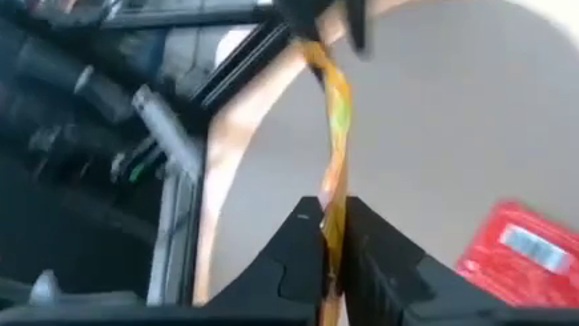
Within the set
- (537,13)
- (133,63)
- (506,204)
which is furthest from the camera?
(133,63)

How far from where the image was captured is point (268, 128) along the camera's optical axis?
20.79 inches

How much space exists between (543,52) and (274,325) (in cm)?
30.8

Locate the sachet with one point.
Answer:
(332, 201)

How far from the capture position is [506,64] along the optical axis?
299mm

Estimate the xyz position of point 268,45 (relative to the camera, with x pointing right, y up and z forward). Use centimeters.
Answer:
(-2.9, 15.8, 58.1)

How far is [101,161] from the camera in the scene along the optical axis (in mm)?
769

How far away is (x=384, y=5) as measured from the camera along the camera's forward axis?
0.446 m

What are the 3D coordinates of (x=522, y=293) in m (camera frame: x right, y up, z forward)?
(0.121, -0.068, 0.226)

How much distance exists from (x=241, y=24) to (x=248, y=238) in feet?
0.864

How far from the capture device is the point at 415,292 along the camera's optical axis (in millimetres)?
64

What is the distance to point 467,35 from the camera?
33.8 centimetres

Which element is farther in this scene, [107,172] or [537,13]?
[107,172]

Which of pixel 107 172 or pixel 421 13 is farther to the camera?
pixel 107 172

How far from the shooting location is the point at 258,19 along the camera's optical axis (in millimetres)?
531

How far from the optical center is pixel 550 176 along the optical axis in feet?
0.799

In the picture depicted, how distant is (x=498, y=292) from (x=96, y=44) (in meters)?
0.521

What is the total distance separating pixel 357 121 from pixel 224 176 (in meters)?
0.227
